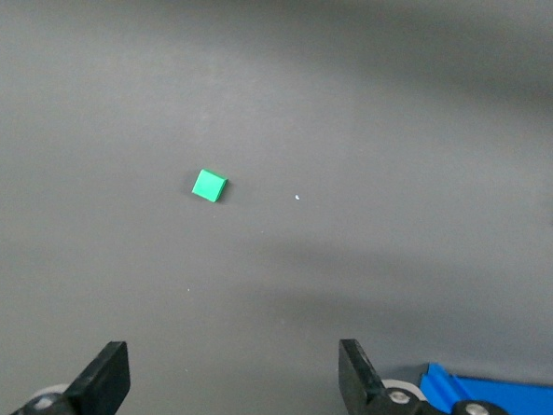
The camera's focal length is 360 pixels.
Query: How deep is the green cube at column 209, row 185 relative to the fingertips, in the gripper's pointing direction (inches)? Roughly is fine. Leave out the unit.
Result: 14
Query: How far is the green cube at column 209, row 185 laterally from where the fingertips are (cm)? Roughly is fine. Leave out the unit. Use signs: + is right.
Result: -6
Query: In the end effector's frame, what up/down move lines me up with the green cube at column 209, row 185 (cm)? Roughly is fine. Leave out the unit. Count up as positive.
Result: 9
